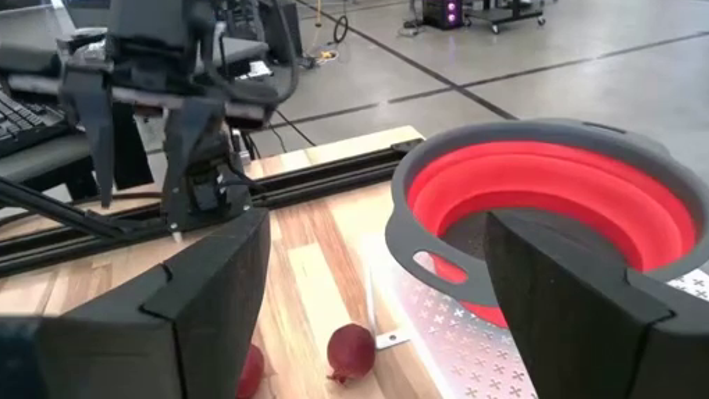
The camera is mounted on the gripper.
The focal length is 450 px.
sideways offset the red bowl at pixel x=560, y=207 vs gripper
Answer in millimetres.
Right: 180 mm
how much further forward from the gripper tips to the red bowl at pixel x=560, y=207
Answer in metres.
0.241 m
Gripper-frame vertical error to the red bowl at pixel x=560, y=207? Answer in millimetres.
Down: 124 mm
